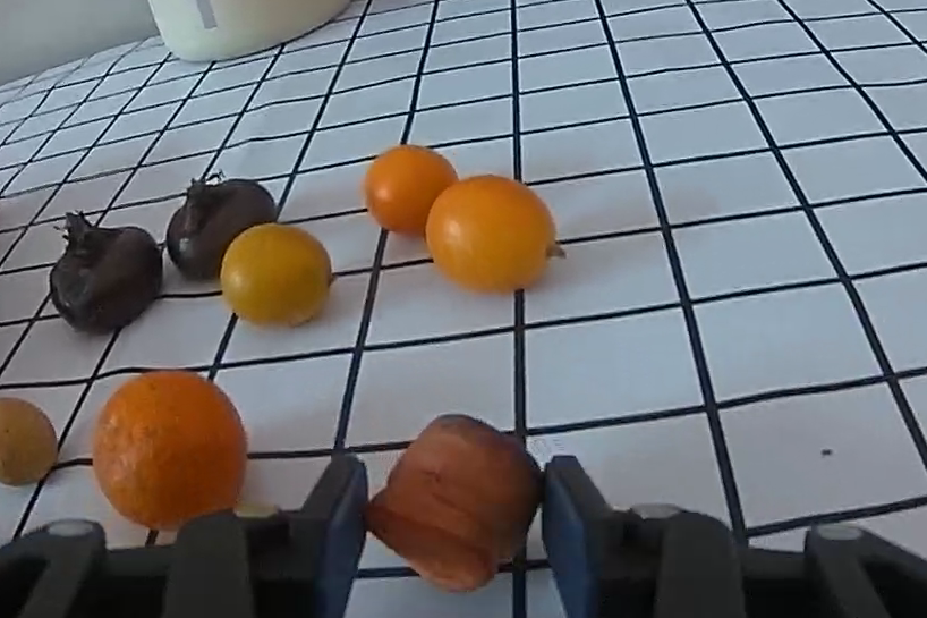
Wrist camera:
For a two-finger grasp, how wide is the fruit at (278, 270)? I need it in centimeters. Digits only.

3.4

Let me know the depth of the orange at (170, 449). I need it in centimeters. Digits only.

18.0

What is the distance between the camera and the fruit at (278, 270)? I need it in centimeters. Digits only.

24.4

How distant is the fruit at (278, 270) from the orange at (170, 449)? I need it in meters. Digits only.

0.077

